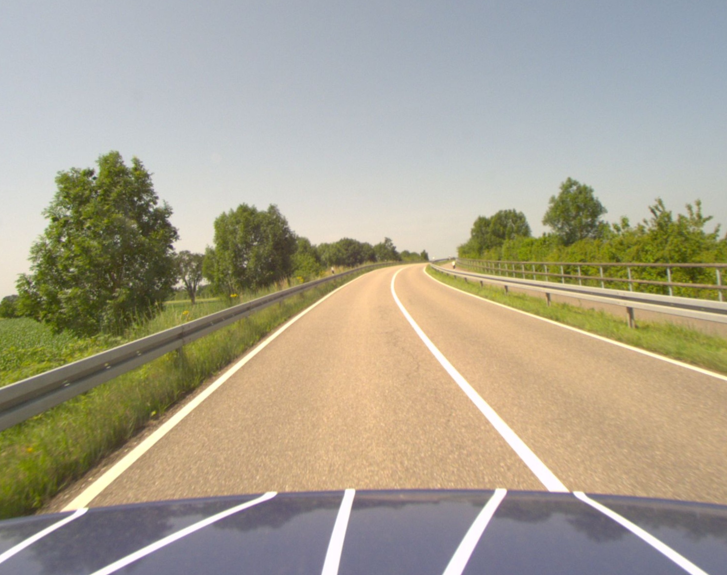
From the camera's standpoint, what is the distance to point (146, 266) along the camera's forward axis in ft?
38.8

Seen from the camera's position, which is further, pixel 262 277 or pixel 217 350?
pixel 262 277

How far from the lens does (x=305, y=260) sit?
3929cm

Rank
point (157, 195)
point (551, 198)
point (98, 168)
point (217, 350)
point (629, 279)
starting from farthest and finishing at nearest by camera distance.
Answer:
point (551, 198) > point (629, 279) > point (157, 195) > point (98, 168) > point (217, 350)

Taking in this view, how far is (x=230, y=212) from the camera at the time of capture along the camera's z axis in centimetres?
2742

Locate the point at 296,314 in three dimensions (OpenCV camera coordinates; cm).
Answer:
(-214, 85, 1399)

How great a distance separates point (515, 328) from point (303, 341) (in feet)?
15.1

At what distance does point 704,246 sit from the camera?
636 inches

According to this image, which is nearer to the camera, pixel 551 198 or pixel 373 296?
pixel 373 296

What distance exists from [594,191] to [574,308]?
14.6 m

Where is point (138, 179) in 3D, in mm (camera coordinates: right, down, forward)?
(-6564, -3152, 12631)

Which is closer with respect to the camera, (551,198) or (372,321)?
(372,321)

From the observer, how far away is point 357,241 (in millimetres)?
75195

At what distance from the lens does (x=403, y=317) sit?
12.2 m

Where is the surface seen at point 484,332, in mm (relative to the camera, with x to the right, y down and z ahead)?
(2530, 925, 9548)

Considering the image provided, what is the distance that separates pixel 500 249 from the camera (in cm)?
3637

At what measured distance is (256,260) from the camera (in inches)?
1020

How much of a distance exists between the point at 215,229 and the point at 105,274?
15.6 m

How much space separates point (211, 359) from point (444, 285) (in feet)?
61.2

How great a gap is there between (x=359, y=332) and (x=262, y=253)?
55.3 feet

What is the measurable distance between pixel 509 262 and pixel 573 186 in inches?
398

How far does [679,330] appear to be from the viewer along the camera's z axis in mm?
8668

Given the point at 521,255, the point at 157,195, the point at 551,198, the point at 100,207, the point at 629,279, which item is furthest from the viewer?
the point at 521,255
